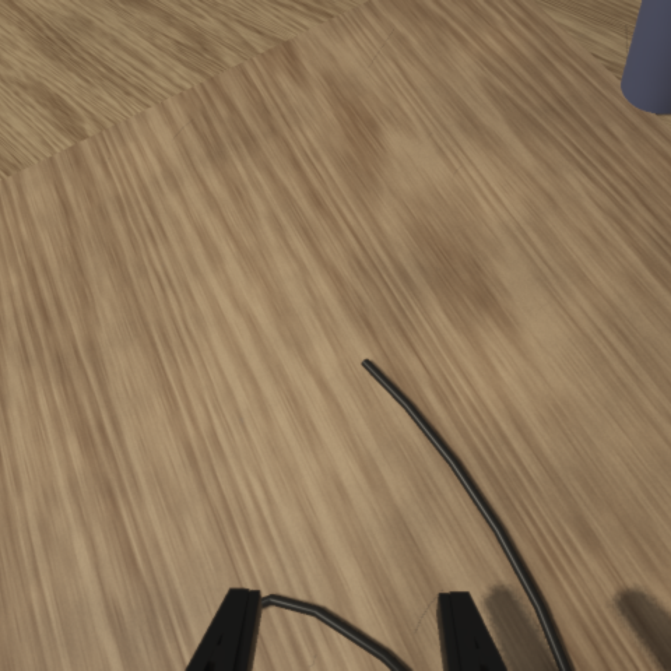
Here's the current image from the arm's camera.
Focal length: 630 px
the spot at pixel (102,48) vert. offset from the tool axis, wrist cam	0.091 m up
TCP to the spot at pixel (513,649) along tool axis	0.041 m
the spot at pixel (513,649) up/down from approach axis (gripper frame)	0.073 m down
